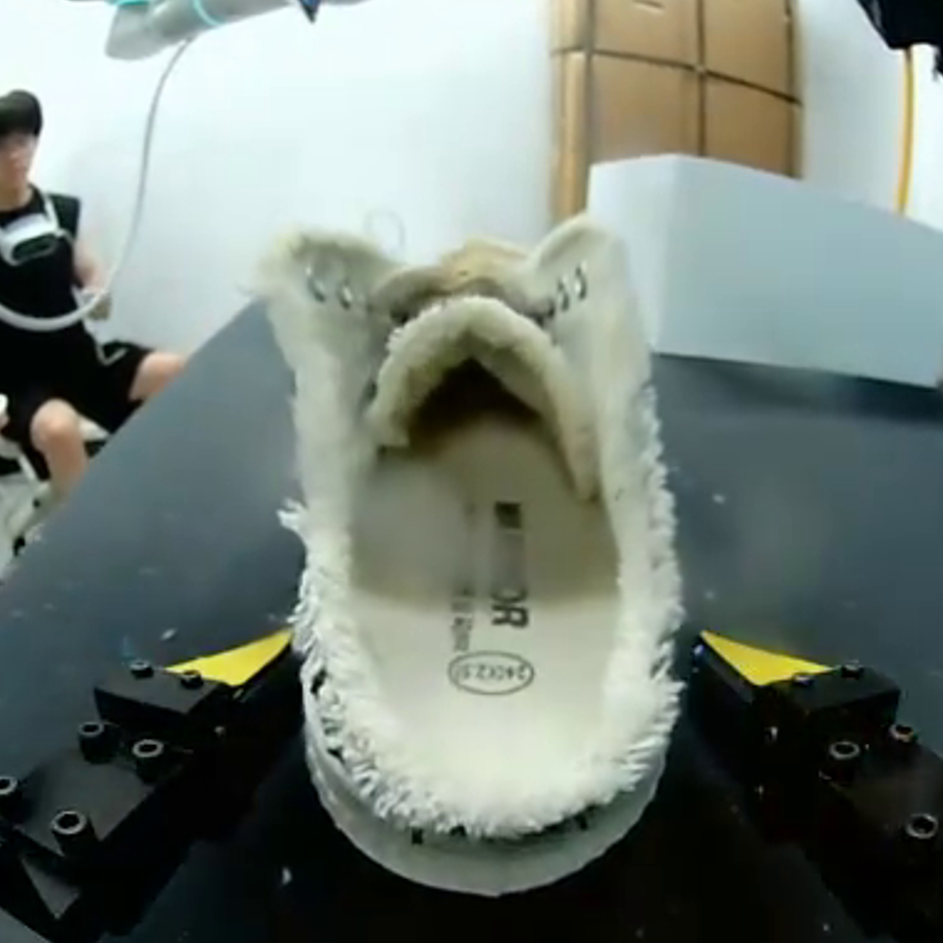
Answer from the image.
The sneaker is approximately 6.7 cm in width.
The camera sees the sneaker at a depth of 11.1 cm.
